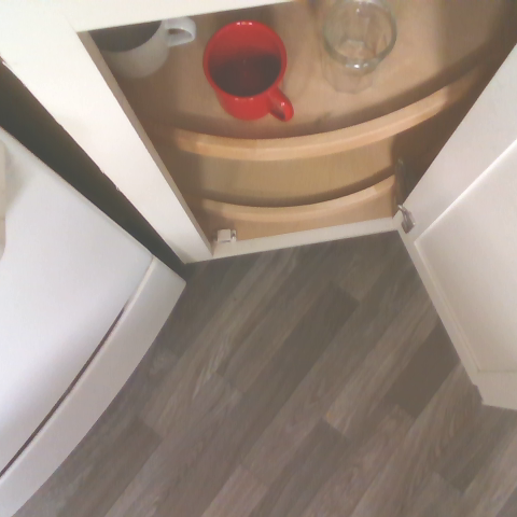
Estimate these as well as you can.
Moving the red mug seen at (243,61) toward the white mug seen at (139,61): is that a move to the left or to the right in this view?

left

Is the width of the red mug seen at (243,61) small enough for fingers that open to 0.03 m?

no

